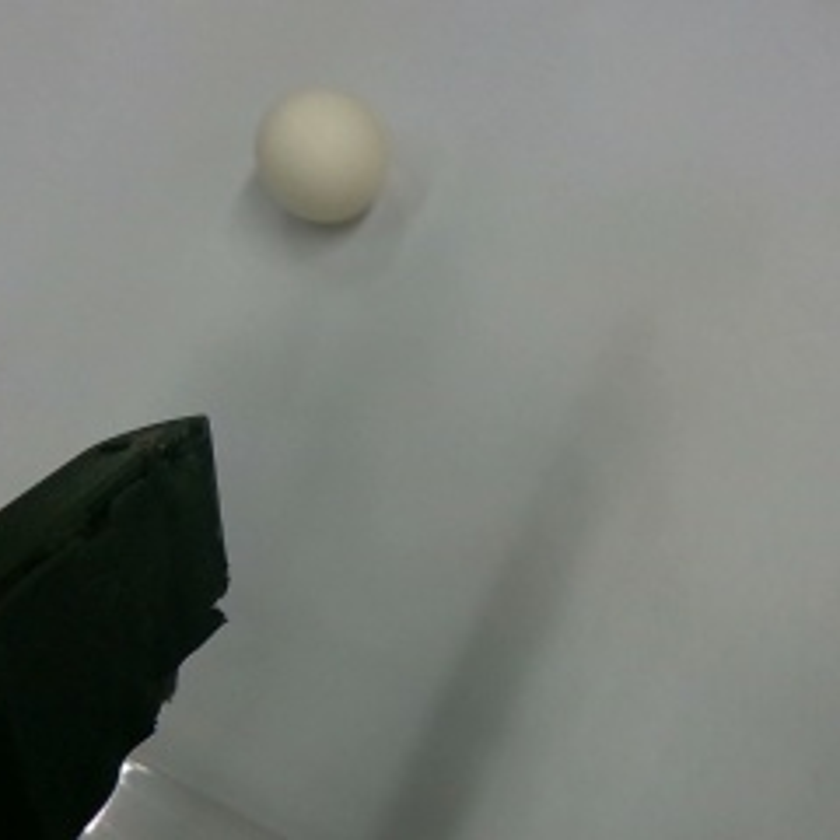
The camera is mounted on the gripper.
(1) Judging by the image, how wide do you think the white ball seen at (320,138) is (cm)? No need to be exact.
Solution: roughly 4 cm
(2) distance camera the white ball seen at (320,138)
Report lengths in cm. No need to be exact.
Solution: roughly 22 cm
